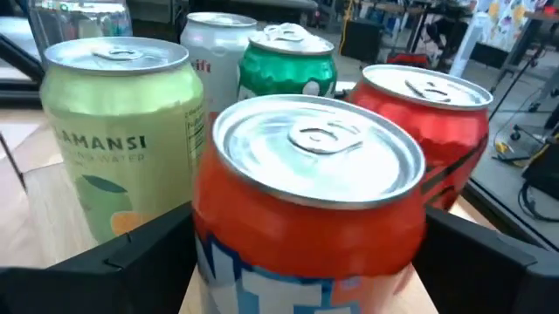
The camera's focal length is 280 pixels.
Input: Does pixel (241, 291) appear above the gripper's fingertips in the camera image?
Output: no
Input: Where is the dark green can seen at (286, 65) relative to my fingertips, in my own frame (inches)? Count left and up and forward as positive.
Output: +0.2, +1.9, +2.9
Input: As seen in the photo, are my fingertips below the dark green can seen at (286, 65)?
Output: yes
